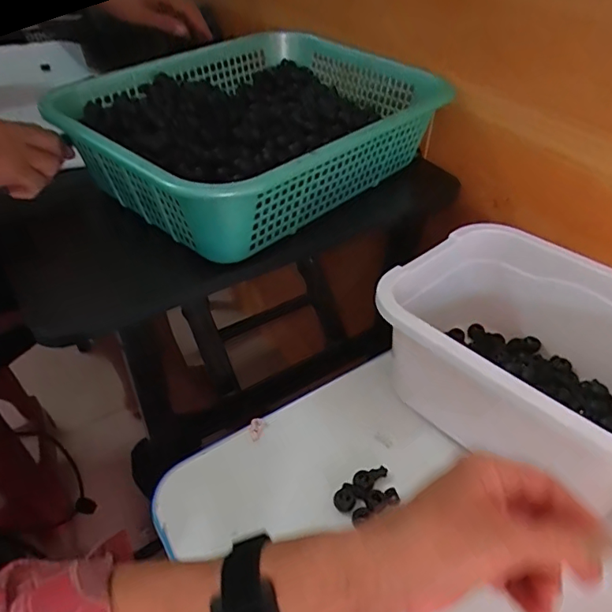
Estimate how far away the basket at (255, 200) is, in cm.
58.8
